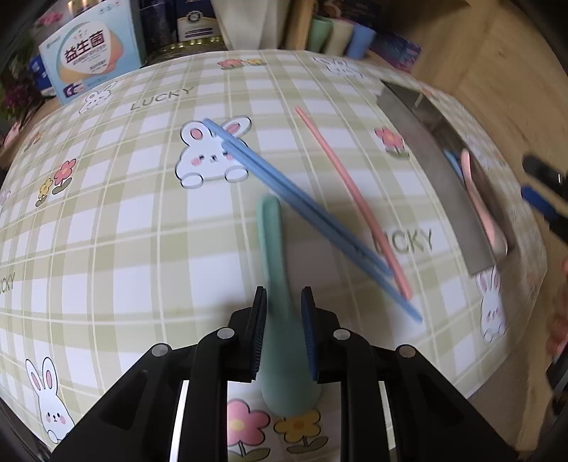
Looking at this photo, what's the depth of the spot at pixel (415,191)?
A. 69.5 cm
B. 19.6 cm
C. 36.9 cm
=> B
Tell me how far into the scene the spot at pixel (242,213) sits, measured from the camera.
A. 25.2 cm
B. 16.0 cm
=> B
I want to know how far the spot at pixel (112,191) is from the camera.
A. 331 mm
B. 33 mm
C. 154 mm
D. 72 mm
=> C
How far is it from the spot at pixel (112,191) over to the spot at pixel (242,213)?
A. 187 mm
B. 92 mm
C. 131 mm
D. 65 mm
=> C
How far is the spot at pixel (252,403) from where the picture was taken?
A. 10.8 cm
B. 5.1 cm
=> A
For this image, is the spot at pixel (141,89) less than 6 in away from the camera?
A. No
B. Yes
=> A
